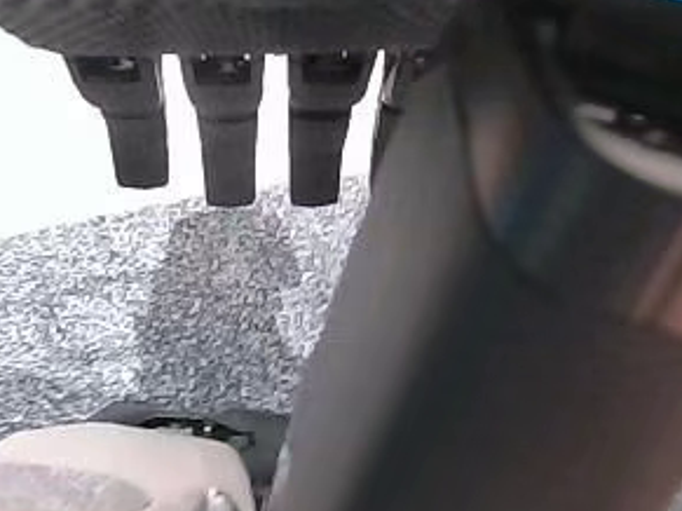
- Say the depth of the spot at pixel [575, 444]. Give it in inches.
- Approximately 3.1in.
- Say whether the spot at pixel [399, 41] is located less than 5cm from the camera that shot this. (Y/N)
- N
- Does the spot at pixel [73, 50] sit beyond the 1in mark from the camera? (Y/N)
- Y
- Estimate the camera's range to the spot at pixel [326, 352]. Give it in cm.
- It's 9.5cm away.
